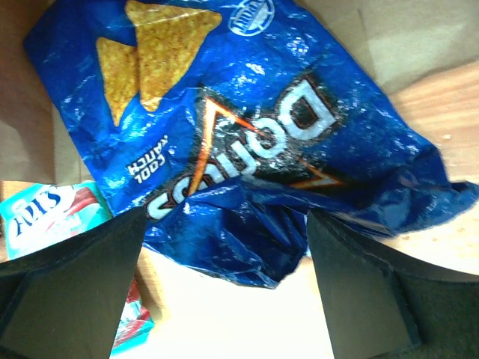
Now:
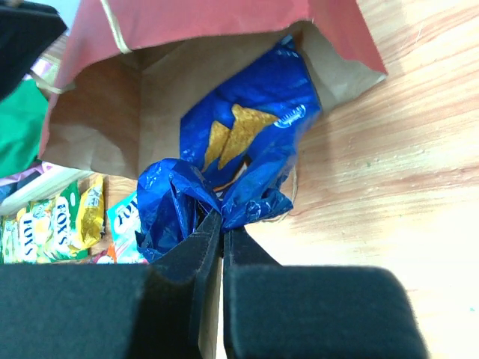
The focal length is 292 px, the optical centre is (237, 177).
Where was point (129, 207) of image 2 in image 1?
[29, 209]
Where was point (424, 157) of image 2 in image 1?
out of view
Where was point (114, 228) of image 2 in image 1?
[8, 237]
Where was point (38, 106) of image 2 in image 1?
out of view
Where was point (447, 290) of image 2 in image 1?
out of view
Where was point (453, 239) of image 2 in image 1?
out of view
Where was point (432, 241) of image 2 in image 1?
out of view
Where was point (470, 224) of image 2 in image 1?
out of view
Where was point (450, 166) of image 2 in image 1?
out of view
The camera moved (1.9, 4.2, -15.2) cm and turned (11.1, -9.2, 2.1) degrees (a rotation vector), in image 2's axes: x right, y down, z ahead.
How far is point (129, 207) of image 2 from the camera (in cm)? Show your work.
In image 1: (29, 209)
Lens distortion: small
Without the rotation = (29, 209) rotated by (-11.1, 9.2, -2.1) degrees = (88, 269)
Shift in y = 269 − 207 = 62 px
Pixels from centre = 269 − 177 = 92 px
Depth = (focal length × move down − pixels from centre × move ahead) ÷ shift = (292 × 4.2 − 92 × (-15.2)) ÷ 62 = (1226.4 − (-1398.4)) ÷ 62 = 2624.8 ÷ 62 = 42.3 cm
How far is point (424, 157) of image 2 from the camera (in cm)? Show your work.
In image 1: out of view, so can't triangulate
Depth by eye ≈ 24.9 cm
